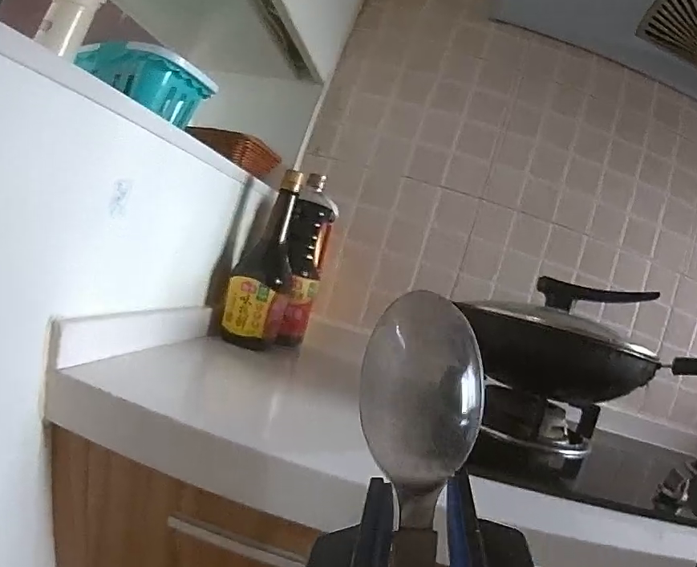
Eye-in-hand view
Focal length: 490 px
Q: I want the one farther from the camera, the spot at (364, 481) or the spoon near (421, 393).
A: The spot at (364, 481)
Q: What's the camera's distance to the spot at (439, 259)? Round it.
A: 92cm
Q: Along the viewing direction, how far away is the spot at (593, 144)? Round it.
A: 88cm
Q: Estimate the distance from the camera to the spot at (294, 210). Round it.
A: 75cm
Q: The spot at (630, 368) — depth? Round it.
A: 50cm
